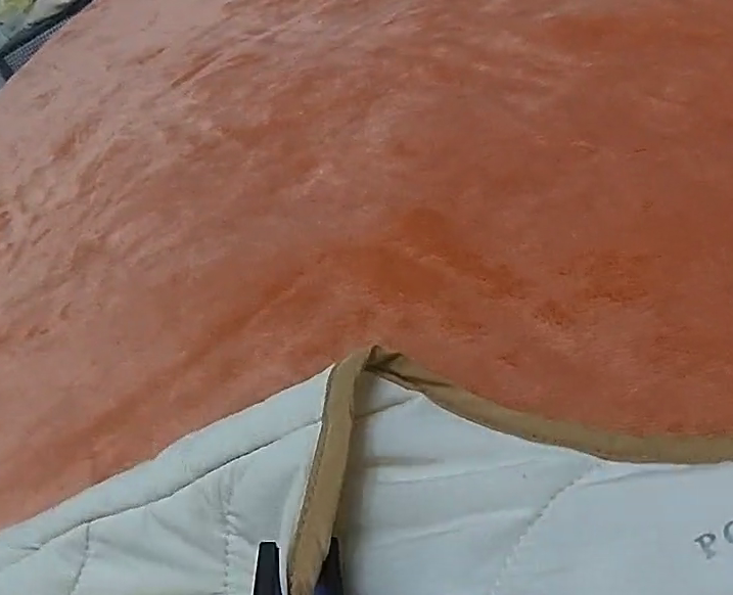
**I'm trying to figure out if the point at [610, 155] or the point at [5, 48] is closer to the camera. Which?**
point at [610, 155]

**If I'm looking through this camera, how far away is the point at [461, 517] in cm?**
11.3

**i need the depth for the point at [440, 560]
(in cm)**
10.7

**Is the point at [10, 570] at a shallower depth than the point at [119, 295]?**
yes

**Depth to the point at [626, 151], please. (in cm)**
18.2

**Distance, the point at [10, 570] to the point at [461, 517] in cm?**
11.9

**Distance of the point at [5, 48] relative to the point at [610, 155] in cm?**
161.3

